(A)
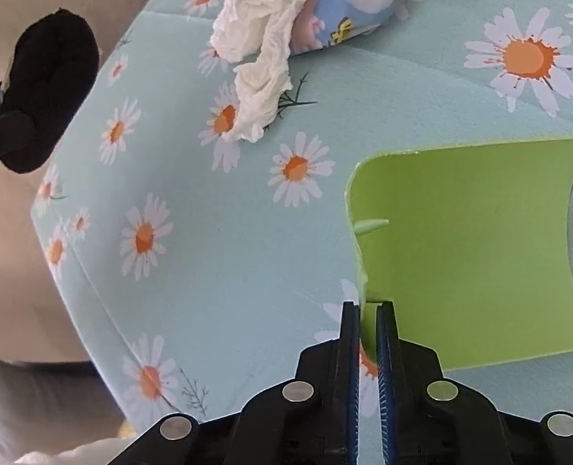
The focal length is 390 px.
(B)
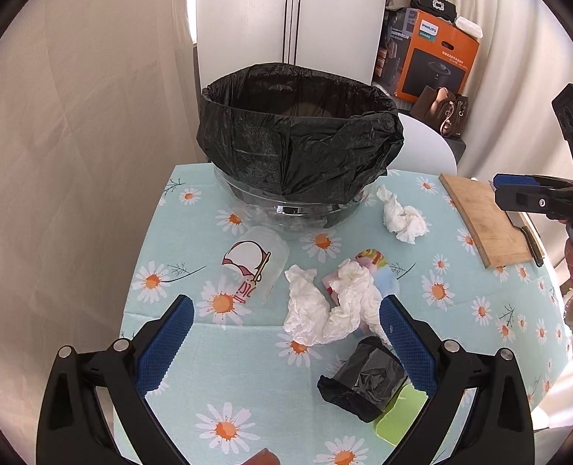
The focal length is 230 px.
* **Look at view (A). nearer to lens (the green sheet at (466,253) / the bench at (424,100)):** green sheet
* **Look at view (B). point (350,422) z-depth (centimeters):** 18.2
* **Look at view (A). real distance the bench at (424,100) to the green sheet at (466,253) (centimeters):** 8.9
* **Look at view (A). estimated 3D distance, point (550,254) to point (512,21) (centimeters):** 12.8
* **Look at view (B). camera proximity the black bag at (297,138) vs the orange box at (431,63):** black bag
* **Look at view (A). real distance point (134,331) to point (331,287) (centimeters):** 15.3
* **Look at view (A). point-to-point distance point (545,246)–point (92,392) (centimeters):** 81.2
